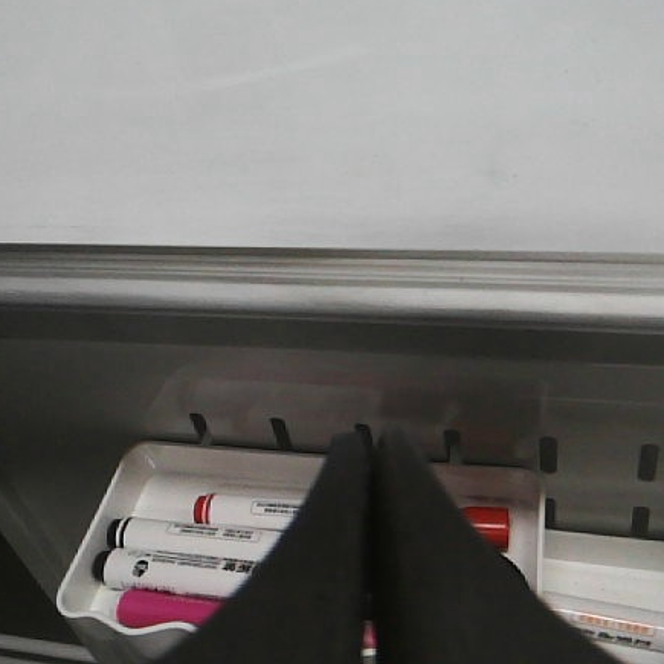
Estimate the left/right move needed to align the gripper with the marker at [191, 574].
Should be 0.077 meters to the left.
How deep is the marker at [191, 574] relative to the fingertips, in the gripper's pointing direction?
Around 0.155 meters to go.
Which way, up or down in its own camera frame, should the end effector shift to point directly at the marker at [191, 574]?
It's down.
